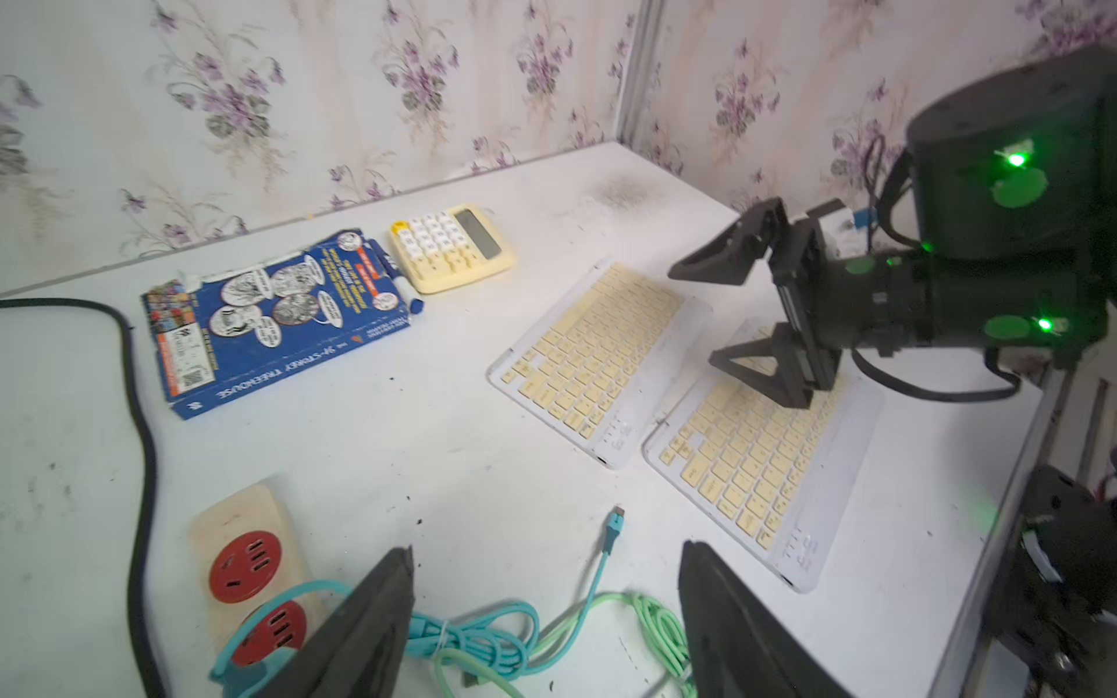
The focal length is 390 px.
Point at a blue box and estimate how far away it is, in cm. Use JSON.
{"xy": [242, 328], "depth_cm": 34.6}
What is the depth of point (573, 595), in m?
0.263
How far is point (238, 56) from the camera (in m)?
0.436
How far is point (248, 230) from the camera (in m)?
0.517
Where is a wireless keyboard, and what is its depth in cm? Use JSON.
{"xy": [591, 369], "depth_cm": 38.6}
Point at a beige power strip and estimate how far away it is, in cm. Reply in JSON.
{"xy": [250, 563], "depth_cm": 23.2}
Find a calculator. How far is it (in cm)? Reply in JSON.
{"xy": [451, 250], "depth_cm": 45.3}
